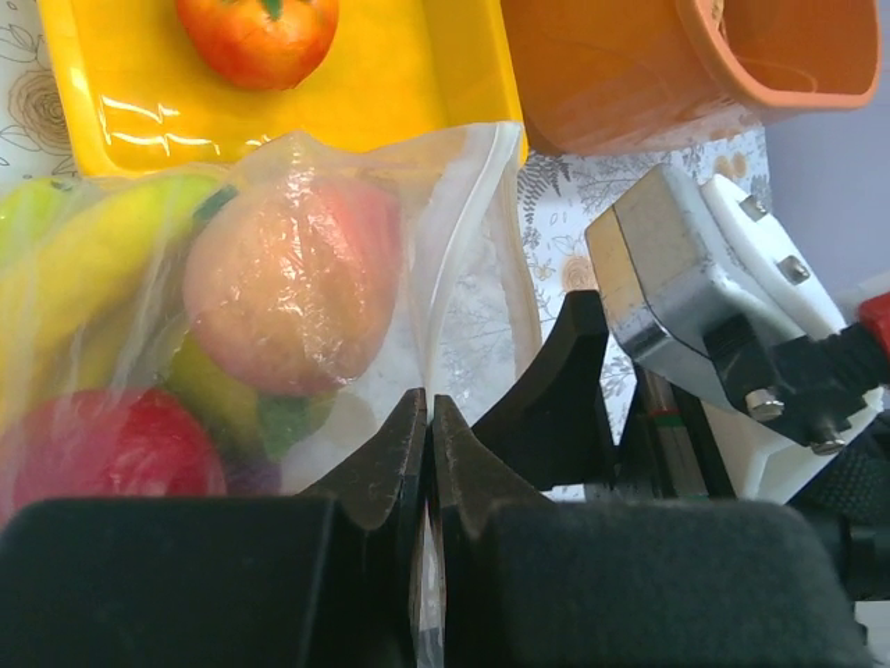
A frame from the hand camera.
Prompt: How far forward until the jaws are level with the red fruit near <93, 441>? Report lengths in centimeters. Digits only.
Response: 0.9

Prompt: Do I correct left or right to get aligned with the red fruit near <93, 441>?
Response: left

